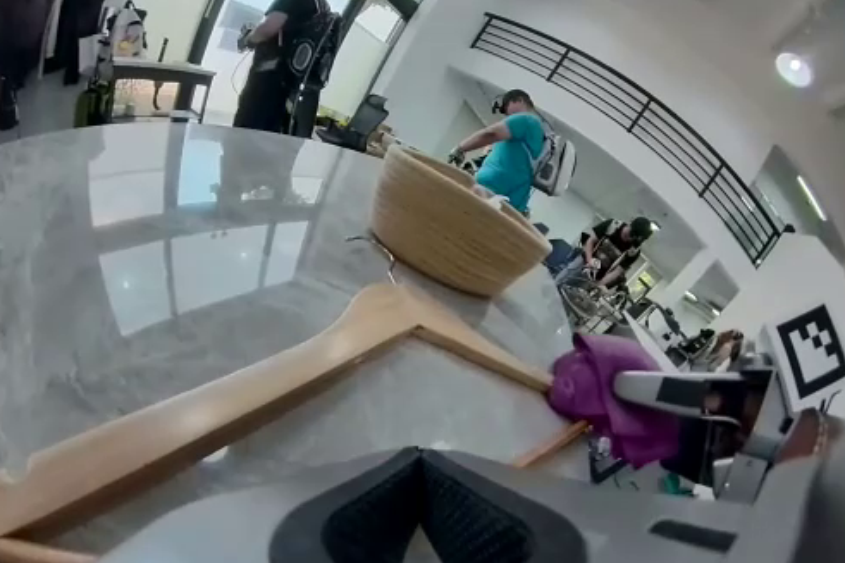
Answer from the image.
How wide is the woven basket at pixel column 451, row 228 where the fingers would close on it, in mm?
96 mm
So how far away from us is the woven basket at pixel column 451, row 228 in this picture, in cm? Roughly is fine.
23 cm
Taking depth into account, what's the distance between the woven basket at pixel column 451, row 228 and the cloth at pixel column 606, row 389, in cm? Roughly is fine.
20 cm
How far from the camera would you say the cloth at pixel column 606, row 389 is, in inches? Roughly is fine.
8 in
